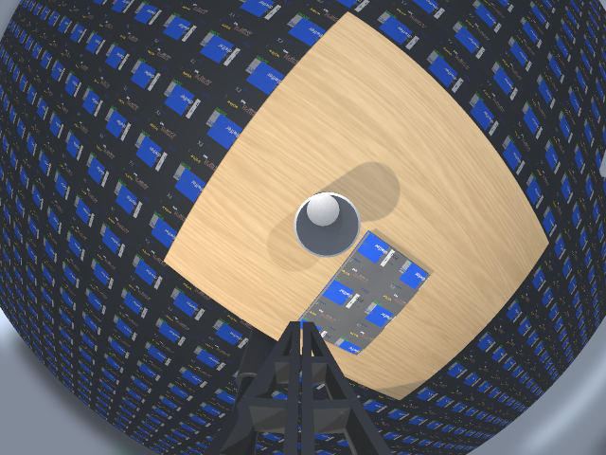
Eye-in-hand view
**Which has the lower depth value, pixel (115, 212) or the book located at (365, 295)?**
The book located at (365, 295) is nearer.

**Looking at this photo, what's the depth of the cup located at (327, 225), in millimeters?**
It's 437 millimeters away.

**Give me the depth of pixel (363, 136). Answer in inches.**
It's about 15.7 inches away.

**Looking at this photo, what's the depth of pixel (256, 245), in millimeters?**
455 millimeters, roughly.

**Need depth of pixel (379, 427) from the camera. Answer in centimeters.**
About 173.8 centimeters.

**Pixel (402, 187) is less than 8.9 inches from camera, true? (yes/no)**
no

